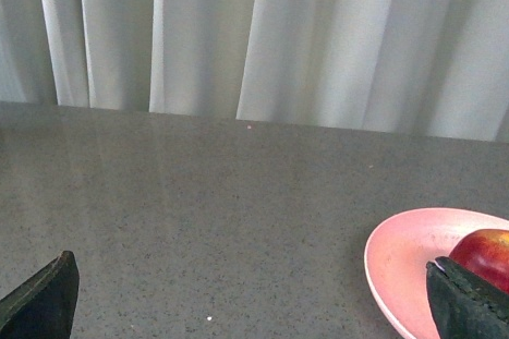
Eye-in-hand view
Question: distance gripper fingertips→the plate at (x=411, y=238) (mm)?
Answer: 419 millimetres

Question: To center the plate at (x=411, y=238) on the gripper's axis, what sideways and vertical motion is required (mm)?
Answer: right 209 millimetres, down 217 millimetres

